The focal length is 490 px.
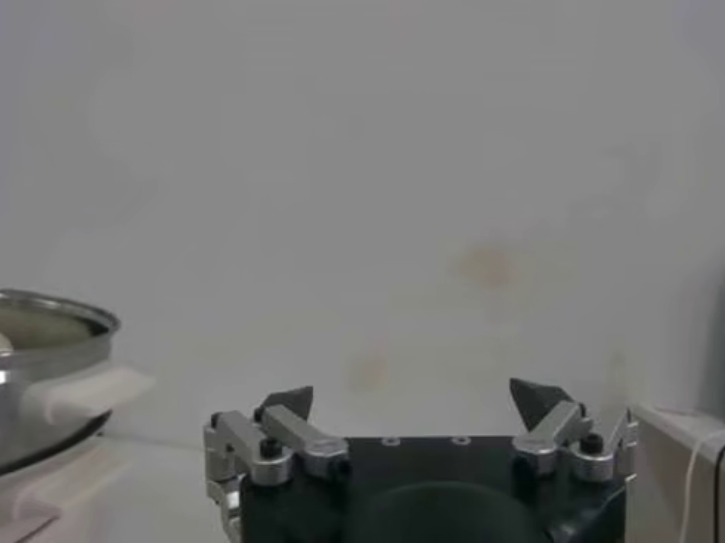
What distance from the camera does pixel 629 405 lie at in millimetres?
670

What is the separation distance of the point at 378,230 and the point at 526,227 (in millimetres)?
205

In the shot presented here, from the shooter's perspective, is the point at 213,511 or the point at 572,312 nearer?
the point at 213,511

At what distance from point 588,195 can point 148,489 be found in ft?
2.19

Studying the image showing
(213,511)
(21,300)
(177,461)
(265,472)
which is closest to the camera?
(265,472)

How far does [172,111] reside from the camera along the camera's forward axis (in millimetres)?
686

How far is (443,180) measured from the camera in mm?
670

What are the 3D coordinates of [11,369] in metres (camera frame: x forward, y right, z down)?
(0.301, -0.207, 0.058)

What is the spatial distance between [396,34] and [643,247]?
0.45m

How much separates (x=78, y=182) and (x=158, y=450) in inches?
14.86

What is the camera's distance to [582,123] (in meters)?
0.66

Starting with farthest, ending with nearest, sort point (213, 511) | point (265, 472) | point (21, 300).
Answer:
point (213, 511), point (21, 300), point (265, 472)

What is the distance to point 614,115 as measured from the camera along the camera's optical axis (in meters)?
0.66

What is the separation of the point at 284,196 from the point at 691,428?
60.3 cm

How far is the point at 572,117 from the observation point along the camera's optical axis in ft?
2.17

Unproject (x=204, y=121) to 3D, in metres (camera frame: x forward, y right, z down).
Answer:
(0.683, -0.214, -0.204)

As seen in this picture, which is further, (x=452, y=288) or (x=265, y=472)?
(x=452, y=288)

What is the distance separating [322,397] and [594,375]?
1.259 feet

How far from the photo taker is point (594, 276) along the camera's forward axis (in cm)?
66.7

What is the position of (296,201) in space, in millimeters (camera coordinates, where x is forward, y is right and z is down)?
(678, -89, -95)

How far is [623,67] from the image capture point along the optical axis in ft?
2.16

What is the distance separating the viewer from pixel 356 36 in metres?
0.67

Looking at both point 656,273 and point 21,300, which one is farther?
point 656,273
